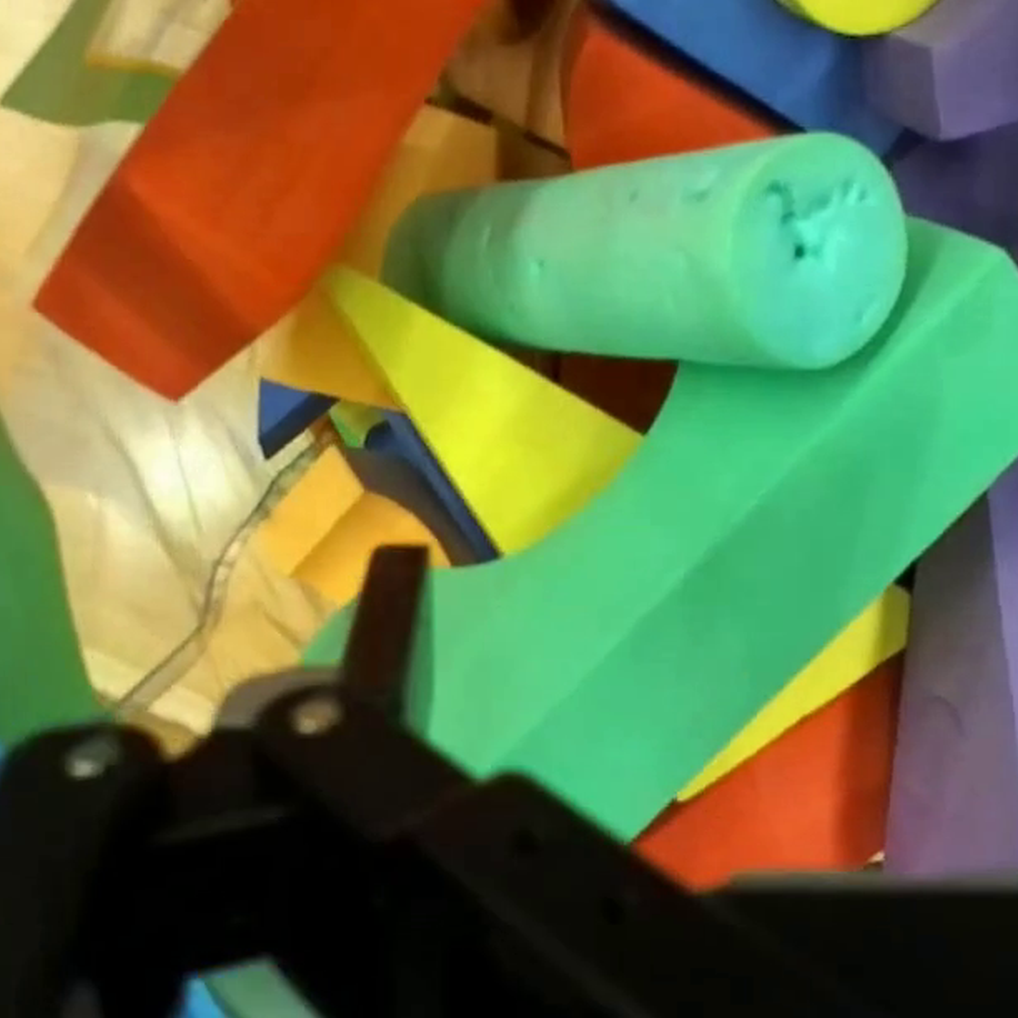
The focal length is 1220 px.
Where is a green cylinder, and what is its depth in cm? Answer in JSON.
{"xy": [711, 256], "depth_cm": 19.2}
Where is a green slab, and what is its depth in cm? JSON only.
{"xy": [621, 639], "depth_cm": 20.8}
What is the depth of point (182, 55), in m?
0.23
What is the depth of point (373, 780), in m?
0.10
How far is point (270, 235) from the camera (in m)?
0.21
